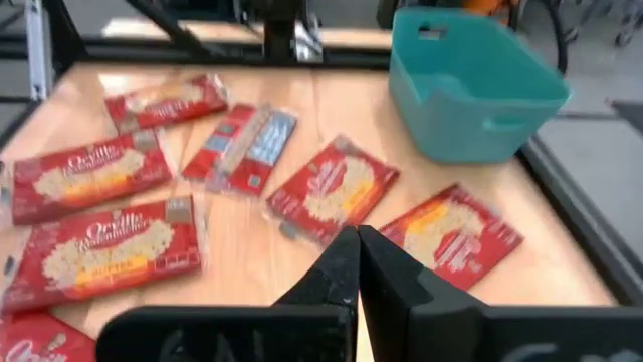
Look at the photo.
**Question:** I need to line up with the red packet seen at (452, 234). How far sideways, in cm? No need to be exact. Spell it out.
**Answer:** Right fourteen centimetres

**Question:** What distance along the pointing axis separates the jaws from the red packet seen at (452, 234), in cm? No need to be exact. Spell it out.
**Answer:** Twenty-three centimetres

